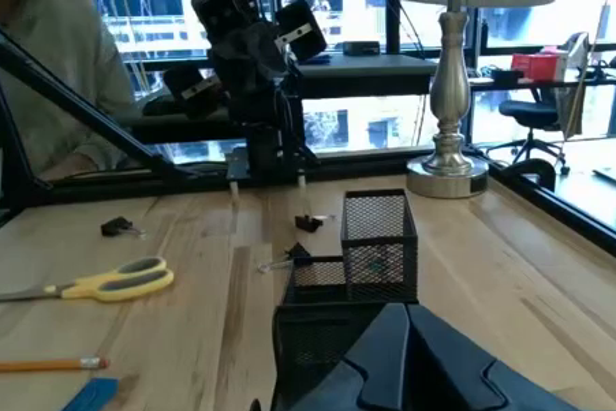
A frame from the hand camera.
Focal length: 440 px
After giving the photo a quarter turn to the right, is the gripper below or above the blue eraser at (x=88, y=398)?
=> Below
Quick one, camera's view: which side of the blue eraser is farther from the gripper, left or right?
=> Left
